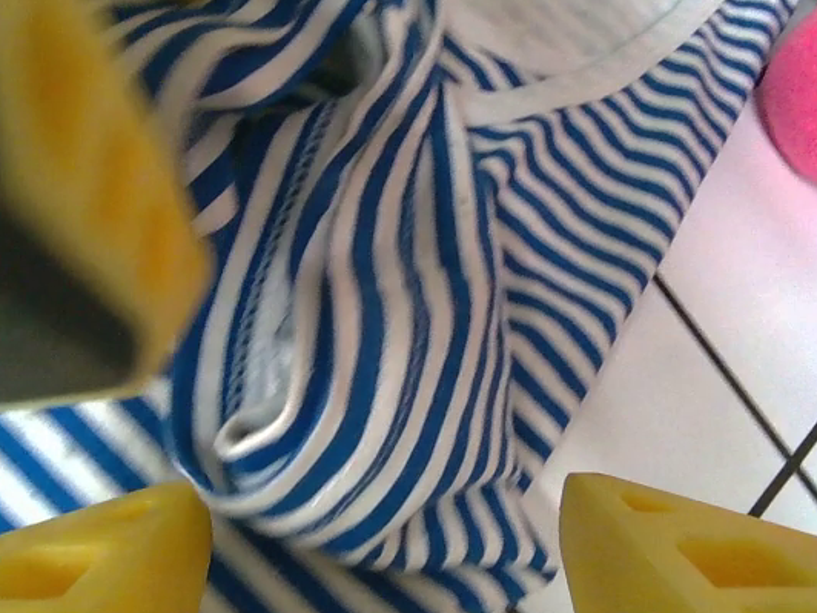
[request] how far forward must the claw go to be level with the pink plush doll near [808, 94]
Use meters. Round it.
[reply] Looks like 0.13 meters.
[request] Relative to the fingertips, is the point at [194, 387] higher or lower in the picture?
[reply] The point at [194, 387] is higher in the picture.
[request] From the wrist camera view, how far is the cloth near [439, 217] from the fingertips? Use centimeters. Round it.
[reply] roughly 6 centimeters
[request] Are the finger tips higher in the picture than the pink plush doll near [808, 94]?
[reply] No.
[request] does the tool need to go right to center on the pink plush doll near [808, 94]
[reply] Yes.
